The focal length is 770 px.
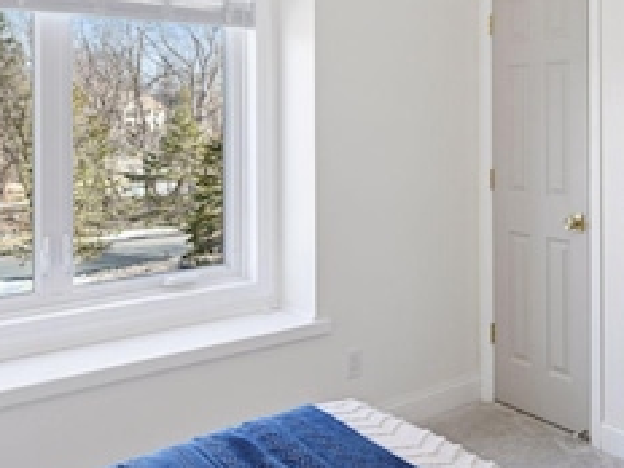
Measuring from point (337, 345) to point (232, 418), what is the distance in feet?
1.65

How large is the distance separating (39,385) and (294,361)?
3.08 ft

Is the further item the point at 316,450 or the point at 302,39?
the point at 302,39

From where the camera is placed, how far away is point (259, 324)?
11.2 feet

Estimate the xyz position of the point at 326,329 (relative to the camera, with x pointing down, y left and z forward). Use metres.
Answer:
(0.39, -0.09, 3.44)

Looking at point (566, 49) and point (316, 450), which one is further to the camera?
point (566, 49)

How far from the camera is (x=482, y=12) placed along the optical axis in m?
3.62

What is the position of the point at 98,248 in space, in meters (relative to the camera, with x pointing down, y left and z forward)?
(0.03, 0.78, 3.34)

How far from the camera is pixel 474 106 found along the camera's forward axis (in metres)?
3.70

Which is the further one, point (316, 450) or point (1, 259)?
point (1, 259)

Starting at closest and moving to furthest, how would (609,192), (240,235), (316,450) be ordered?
(316,450) < (609,192) < (240,235)

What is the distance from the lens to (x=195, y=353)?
3152 millimetres

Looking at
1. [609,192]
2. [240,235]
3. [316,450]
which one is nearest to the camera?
[316,450]

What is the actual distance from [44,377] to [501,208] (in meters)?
1.98

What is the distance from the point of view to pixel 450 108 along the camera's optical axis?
3630mm

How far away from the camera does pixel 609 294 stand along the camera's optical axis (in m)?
3.10

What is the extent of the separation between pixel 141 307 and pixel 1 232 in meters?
0.57

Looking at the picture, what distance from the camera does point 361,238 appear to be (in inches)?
138

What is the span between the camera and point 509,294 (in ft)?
12.1

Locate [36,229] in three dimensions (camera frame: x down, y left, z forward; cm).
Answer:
(-4, 96, 321)

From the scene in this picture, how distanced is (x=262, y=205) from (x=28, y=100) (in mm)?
985

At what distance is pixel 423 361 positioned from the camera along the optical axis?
373 centimetres

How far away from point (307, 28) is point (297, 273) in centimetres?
106
